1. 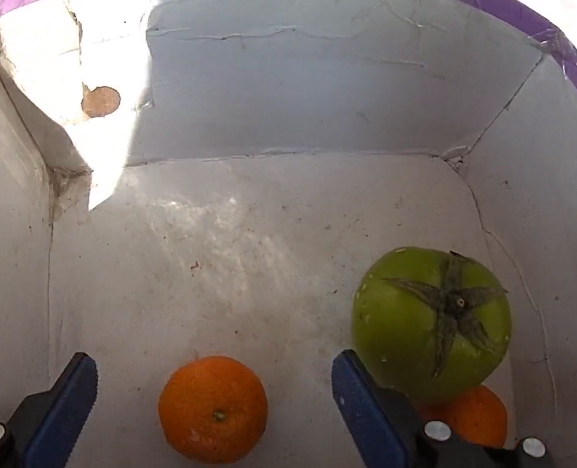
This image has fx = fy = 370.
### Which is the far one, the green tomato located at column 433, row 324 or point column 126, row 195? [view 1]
point column 126, row 195

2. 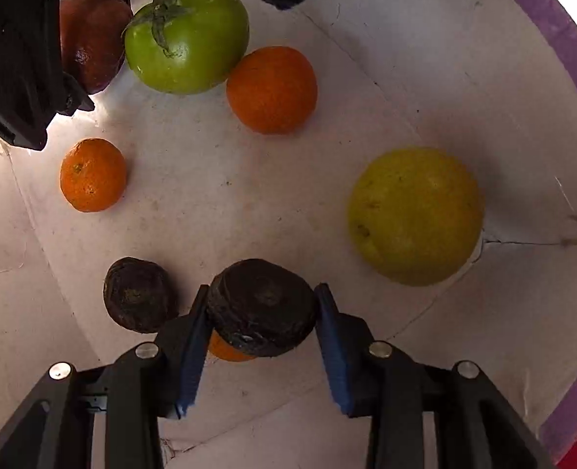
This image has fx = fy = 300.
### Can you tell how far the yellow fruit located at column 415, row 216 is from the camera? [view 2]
3.7 inches

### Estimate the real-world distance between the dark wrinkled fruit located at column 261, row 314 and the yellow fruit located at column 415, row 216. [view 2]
2.4 inches

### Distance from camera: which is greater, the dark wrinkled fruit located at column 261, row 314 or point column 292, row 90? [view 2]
point column 292, row 90

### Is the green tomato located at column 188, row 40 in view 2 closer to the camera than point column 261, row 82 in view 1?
yes

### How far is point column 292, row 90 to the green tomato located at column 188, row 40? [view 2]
2.0 inches

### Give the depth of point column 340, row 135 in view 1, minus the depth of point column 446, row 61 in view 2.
3.4 inches

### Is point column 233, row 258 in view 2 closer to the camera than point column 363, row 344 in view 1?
no

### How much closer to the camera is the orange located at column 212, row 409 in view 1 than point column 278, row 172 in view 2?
1.5 inches

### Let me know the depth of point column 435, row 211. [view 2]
3.6 inches

